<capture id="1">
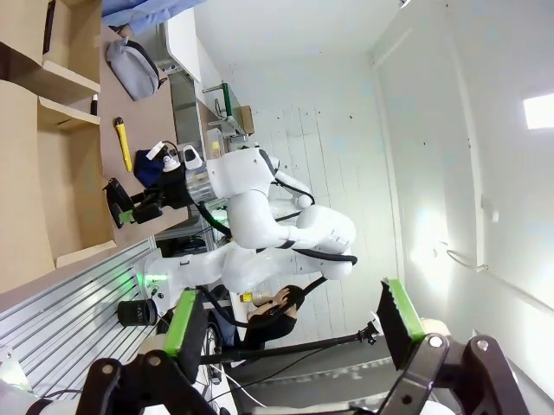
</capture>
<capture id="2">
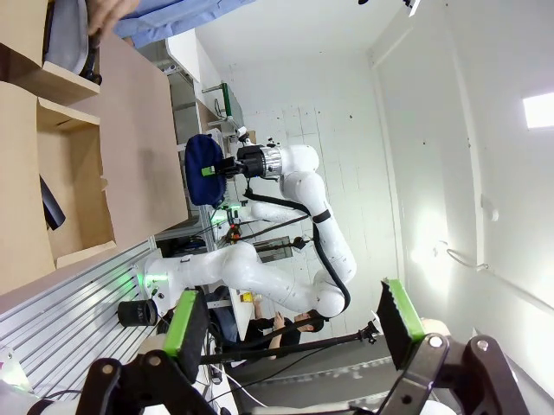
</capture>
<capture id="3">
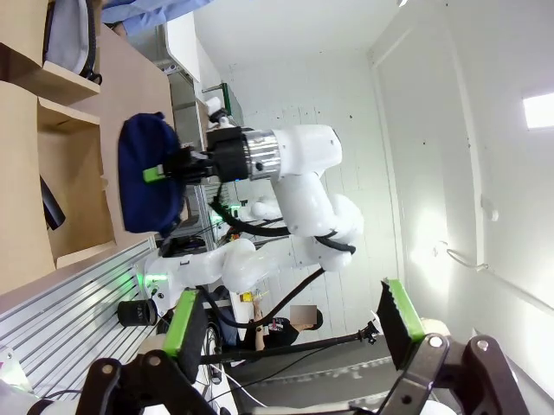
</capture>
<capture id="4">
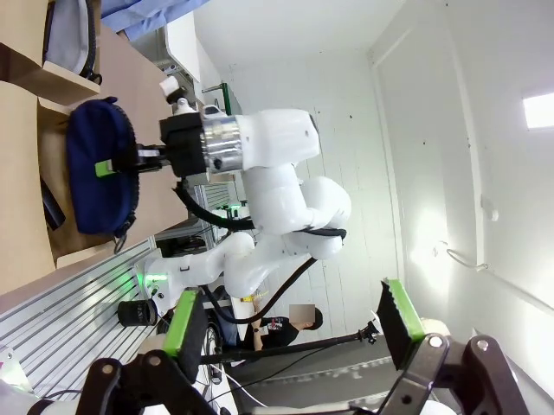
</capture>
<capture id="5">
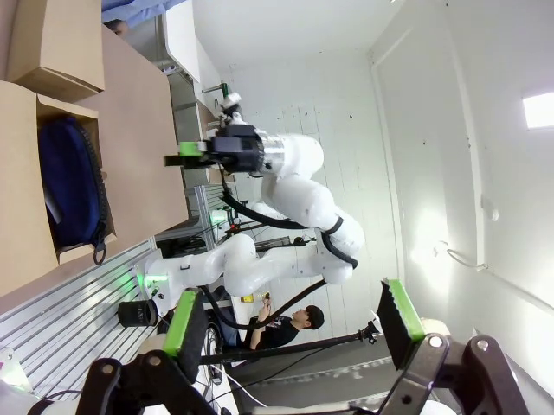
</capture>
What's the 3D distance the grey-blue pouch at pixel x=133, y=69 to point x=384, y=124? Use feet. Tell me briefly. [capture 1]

Roughly 11.1 feet in a straight line.

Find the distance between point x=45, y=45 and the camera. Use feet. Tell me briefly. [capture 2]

1.1 feet or so.

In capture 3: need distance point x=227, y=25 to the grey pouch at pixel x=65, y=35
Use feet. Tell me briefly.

My estimate is 8.8 feet.

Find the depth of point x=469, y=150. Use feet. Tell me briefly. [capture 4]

It's about 6.7 feet away.

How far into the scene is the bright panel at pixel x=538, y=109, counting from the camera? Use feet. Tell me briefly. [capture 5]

I'd say 4.2 feet.

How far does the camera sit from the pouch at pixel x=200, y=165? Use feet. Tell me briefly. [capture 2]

Roughly 2.8 feet from the viewpoint.

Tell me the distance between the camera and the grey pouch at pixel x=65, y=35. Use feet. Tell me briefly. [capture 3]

1.2 feet, roughly.

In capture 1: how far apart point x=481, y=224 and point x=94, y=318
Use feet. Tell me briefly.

8.0 feet or so.

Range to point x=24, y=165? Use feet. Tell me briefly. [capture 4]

That's 1.0 feet.

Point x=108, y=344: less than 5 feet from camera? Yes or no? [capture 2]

Yes.

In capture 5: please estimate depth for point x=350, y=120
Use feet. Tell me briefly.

That's 11.7 feet.

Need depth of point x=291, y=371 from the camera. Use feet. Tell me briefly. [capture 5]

Depth: 10.7 feet.

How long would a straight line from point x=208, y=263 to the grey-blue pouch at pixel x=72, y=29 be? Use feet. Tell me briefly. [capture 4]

approx 2.6 feet

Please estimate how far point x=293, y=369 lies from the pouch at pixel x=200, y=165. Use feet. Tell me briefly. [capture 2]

About 10.2 feet, straight-line.

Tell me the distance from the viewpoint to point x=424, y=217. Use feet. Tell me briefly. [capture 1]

Its depth is about 9.9 feet.

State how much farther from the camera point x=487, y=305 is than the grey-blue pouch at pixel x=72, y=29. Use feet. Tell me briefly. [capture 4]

About 5.4 feet further away.

